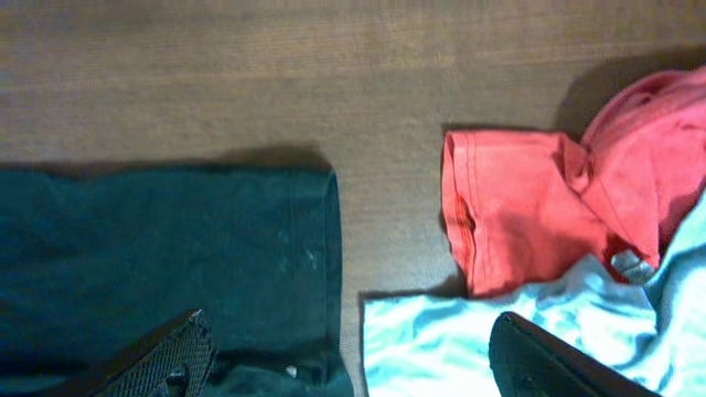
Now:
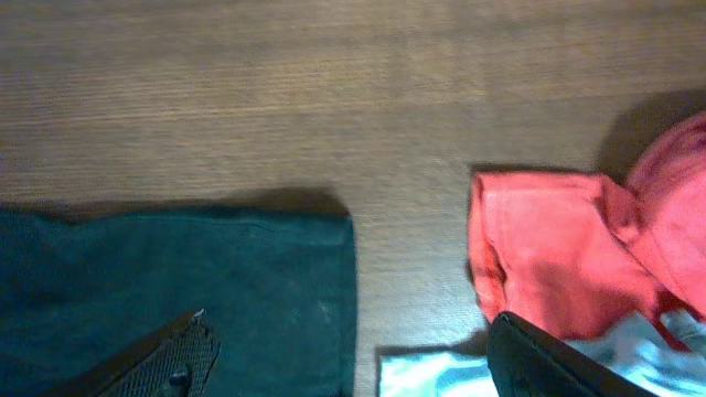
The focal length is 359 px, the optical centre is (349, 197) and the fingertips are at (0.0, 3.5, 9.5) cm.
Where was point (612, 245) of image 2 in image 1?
[568, 195]
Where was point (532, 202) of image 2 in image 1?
[497, 157]
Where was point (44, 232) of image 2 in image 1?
[52, 189]
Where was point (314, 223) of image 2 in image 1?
[301, 179]
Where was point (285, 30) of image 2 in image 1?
[271, 0]
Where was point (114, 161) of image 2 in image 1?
[114, 123]
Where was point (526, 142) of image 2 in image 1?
[492, 104]
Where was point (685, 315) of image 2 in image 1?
[630, 255]
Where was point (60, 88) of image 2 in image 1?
[61, 54]
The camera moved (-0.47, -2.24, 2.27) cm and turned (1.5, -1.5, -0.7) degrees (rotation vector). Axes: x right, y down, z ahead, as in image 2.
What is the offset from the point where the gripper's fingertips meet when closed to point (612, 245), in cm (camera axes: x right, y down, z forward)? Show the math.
Match in image 1: (568, 195)
Lens distortion: small
With the camera's turn undone = (568, 195) rotated by (-1.5, 1.5, 0.7) degrees = (581, 207)
Parallax in y = 207 - 245 = -38 px
Pixels from centre = 207 - 197 = 10 px
Depth = (focal length * move down - pixels from centre * move ahead) / parallax = (359 * (-2.24) - 10 * 2.27) / (-38) = (-804.16 - 22.7) / (-38) = -826.86 / (-38) = 21.8 cm
Right of the camera: about 16.2 cm
Down from the camera: about 3.0 cm
Offset = (right, down, depth) - fingertips = (16.2, 3.0, 21.8) - (0.0, 3.5, 9.5) = (16.2, -0.5, 12.3) cm
If I closed now, would that point be between the fingertips? no
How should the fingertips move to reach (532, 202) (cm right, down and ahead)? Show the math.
Match in image 1: (497, 157)
Lens distortion: small
With the camera's turn undone = (497, 157) rotated by (-1.5, 1.5, 0.7) degrees = (508, 168)
Parallax in y = 168 - 202 = -34 px
Pixels from centre = 168 - 197 = -29 px
Depth = (focal length * move down - pixels from centre * move ahead) / parallax = (359 * (-2.24) - (-29) * 2.27) / (-34) = (-804.16 - (-65.83)) / (-34) = -738.33 / (-34) = 21.7 cm
Right of the camera = (x - centre x) * depth / focal length = (532 - 349) * 21.7 / 359 = 11.1 cm
Down from the camera = (y - centre y) * depth / focal length = (202 - 197) * 21.7 / 359 = 0.3 cm
Offset = (right, down, depth) - fingertips = (11.1, 0.3, 21.7) - (0.0, 3.5, 9.5) = (11.1, -3.2, 12.2) cm
If I closed now, would that point be between the fingertips? no
